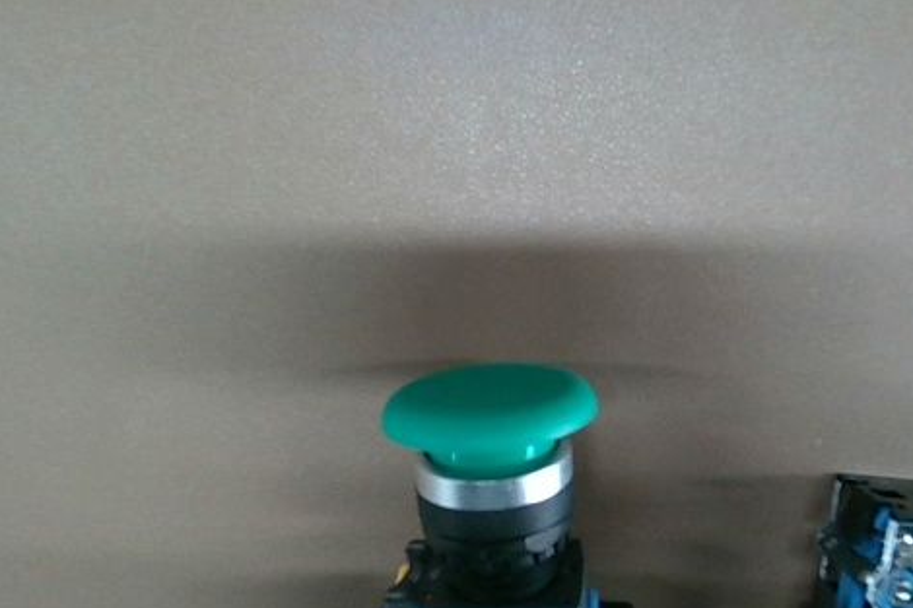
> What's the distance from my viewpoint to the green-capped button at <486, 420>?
about 12.6 cm
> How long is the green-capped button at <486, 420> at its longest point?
about 3.7 cm
